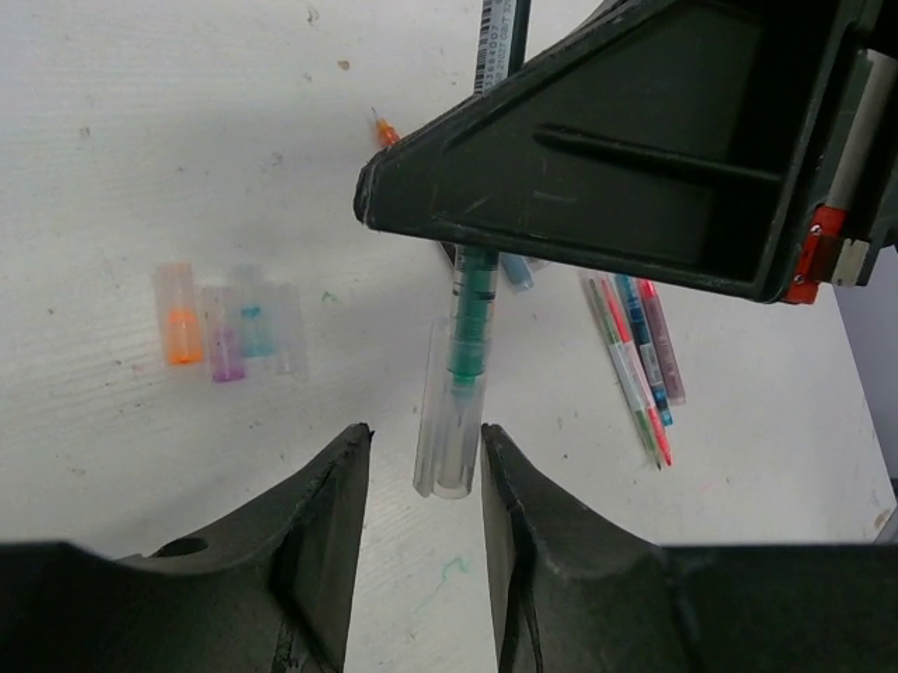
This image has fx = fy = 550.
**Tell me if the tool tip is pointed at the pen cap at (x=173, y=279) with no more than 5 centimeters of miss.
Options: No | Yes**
No

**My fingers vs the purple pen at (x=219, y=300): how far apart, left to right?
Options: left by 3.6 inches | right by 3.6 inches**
left by 3.6 inches

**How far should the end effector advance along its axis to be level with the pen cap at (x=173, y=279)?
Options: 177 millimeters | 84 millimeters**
84 millimeters

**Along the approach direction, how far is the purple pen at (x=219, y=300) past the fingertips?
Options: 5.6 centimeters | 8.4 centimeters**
8.4 centimeters

